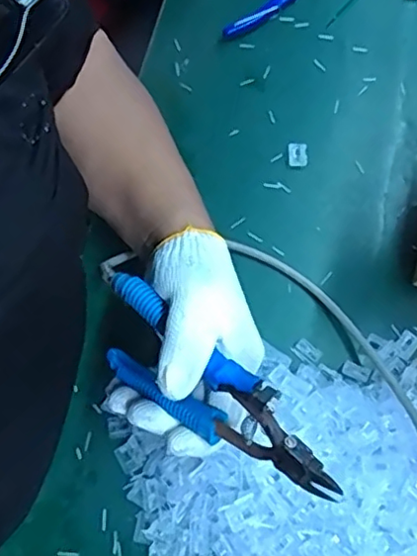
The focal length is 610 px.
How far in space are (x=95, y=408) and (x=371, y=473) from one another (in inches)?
8.23

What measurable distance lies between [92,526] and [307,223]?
0.970 feet

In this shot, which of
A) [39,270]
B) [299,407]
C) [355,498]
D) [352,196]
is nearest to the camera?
[39,270]

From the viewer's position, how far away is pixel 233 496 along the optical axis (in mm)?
439

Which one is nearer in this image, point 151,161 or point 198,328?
point 198,328

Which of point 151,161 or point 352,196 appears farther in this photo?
point 352,196

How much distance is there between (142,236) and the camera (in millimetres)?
457

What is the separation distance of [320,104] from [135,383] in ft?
1.013

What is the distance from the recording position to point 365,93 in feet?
1.838

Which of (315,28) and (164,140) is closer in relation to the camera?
(164,140)

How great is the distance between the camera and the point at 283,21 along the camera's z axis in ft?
1.891

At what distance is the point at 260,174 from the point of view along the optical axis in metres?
0.533

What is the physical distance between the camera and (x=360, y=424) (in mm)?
443

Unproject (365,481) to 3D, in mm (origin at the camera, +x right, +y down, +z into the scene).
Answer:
(106, 137, 417)

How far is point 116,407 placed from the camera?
42.3 centimetres

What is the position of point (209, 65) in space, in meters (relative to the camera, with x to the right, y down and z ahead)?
(0.001, -0.200, 0.560)

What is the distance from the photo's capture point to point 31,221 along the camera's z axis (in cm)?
33.9

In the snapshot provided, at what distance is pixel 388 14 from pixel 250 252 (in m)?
0.295

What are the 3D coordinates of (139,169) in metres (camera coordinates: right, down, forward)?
(-0.052, -0.082, 0.454)

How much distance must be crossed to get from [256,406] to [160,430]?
0.270 ft

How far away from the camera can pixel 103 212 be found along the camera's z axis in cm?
48.0

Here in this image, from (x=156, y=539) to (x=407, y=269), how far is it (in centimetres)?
29.5

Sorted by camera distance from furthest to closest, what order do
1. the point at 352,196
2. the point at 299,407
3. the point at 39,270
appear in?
the point at 352,196
the point at 299,407
the point at 39,270
